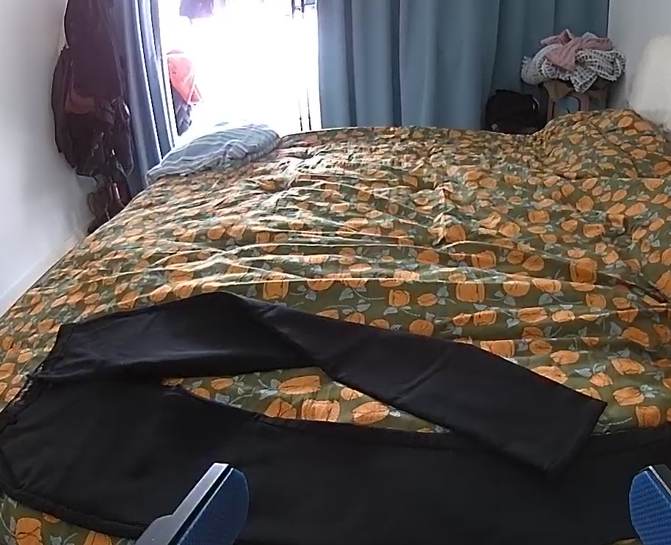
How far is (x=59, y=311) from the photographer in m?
0.846

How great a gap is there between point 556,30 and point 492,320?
7.877ft

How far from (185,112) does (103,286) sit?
9.417 ft

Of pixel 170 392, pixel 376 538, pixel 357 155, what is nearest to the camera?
pixel 376 538

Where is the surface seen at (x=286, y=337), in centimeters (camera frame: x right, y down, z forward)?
(-7.0, 8.9, 63.1)

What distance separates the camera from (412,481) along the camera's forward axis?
399 mm

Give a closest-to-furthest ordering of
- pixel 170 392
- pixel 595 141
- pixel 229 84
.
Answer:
pixel 170 392 → pixel 595 141 → pixel 229 84

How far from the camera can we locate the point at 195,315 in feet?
2.371

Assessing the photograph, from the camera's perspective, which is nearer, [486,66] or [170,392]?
[170,392]

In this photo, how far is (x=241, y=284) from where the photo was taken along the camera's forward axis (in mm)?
765

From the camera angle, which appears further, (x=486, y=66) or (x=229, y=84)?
(x=229, y=84)

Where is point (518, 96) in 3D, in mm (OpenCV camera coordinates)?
(988, -1046, 2305)

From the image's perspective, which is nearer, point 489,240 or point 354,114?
point 489,240

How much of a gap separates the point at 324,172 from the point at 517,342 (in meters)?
0.929

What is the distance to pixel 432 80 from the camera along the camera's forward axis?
89.87 inches

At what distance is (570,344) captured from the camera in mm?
553

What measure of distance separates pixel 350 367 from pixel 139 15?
2985 mm

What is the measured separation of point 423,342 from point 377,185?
71.4 centimetres

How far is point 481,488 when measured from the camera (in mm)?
375

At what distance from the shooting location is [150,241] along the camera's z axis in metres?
1.067

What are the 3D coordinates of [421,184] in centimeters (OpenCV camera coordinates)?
(23.0, -24.8, 122.8)

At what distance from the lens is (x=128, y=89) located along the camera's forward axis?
8.444ft

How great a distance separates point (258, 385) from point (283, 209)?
2.051 feet
